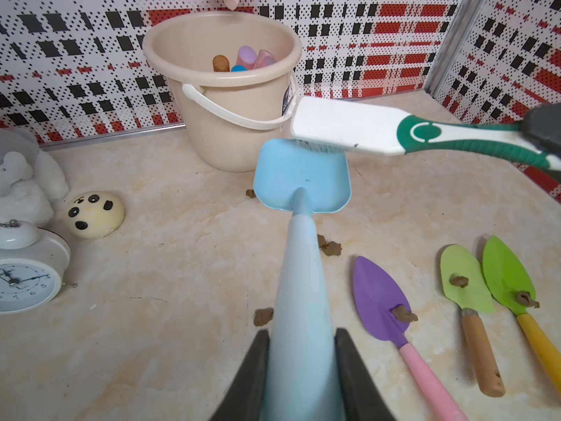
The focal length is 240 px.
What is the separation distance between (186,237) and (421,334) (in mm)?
351

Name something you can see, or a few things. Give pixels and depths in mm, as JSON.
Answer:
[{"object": "bucket", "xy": [215, 120], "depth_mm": 337}, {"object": "white-headed brush", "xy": [346, 125], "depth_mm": 171}, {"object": "hand trowel", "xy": [303, 175], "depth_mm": 172}]

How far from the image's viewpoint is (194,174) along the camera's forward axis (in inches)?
17.53

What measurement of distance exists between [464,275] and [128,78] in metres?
0.674

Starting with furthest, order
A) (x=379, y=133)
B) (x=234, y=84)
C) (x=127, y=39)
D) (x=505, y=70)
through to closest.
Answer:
(x=505, y=70) → (x=127, y=39) → (x=234, y=84) → (x=379, y=133)

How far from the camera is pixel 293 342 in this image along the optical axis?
7.5 cm

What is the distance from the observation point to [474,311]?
11.49 inches

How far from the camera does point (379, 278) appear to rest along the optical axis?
32.4 cm

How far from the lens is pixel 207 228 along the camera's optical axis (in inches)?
15.03

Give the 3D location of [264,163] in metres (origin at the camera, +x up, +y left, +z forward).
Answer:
(0.033, 0.011, 0.179)

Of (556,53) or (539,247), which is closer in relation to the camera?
(539,247)

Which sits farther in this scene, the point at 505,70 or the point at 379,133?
the point at 505,70

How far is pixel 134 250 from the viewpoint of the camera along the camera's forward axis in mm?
360

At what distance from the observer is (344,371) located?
0.203ft

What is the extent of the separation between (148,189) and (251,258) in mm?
218

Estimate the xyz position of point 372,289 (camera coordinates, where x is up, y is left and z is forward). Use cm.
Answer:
(-10.3, -12.8, 31.8)

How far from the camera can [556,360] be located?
0.248 metres

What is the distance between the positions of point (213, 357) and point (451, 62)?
855 mm
